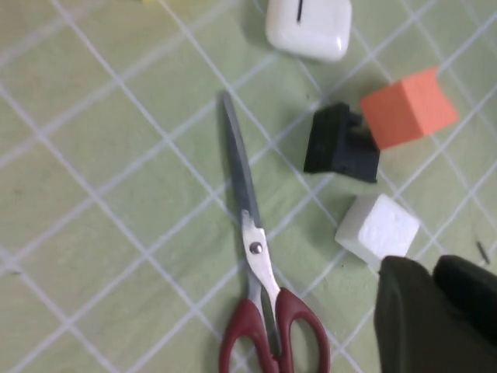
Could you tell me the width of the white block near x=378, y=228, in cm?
I'd put it at 4.0 cm.

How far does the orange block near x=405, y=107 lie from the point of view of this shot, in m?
Around 0.245 m.

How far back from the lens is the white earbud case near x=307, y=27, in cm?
Close to 26.6 cm.

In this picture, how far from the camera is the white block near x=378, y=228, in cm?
Somewhere near 26.1 cm.

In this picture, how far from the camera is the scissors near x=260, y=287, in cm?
Around 25.7 cm.

